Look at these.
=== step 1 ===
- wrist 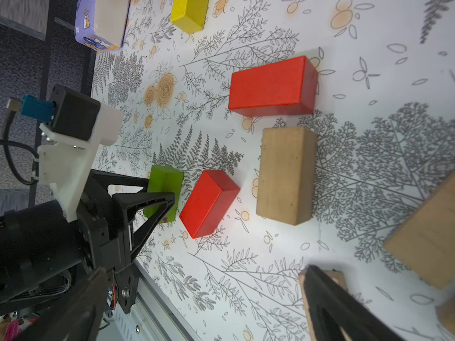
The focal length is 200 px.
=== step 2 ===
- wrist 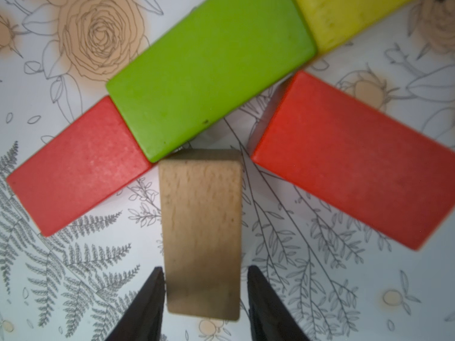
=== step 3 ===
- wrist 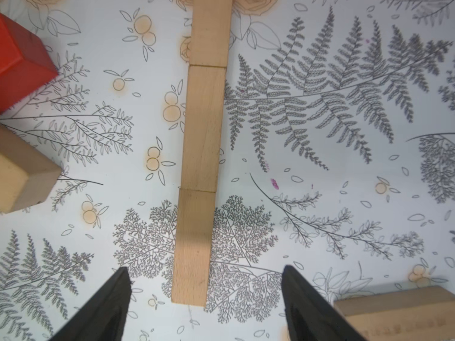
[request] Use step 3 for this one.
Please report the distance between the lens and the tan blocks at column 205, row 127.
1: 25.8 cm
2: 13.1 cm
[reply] 2
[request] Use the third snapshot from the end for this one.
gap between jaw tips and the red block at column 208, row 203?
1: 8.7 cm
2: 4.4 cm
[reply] 1
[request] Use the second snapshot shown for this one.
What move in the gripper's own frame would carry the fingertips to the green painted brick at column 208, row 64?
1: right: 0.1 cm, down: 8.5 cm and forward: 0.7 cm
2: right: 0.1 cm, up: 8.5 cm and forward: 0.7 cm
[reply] 2
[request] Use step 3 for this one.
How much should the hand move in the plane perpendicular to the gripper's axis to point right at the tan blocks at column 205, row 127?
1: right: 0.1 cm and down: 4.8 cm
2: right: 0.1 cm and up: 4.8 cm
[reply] 2
